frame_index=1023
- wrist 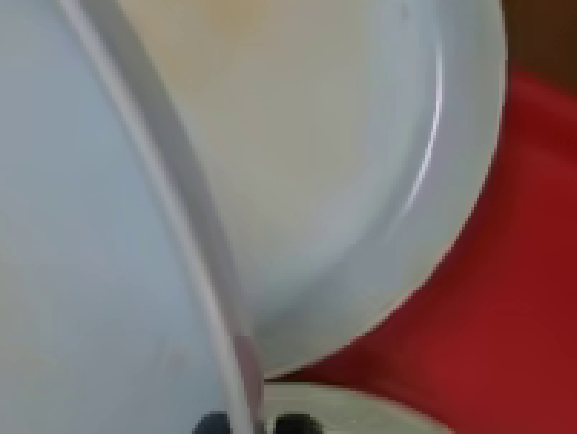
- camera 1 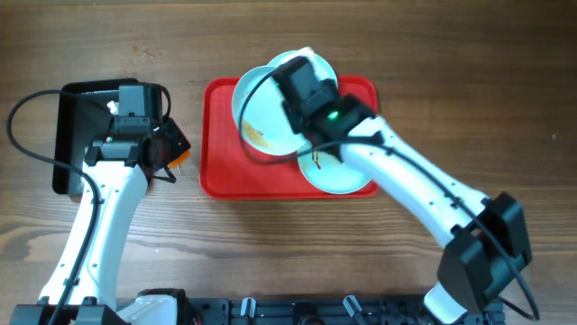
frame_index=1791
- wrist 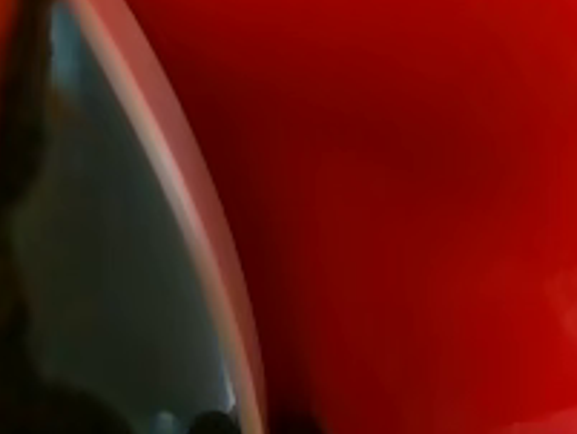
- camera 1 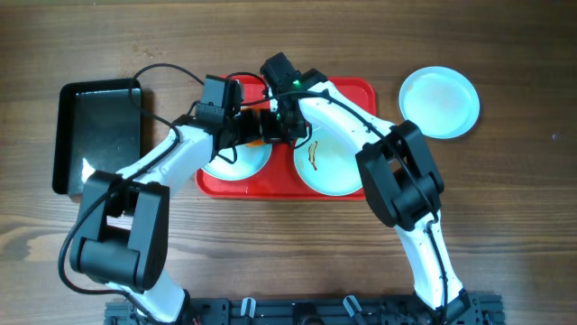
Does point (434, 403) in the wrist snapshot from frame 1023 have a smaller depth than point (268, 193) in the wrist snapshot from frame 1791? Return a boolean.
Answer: false
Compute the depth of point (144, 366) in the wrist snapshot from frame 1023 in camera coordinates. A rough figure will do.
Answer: 4 inches
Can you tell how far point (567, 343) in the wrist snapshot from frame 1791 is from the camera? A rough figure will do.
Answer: 3 inches
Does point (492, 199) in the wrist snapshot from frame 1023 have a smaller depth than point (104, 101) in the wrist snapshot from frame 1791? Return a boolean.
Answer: false
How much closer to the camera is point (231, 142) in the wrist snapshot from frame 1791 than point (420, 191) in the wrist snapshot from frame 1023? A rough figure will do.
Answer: 7 inches
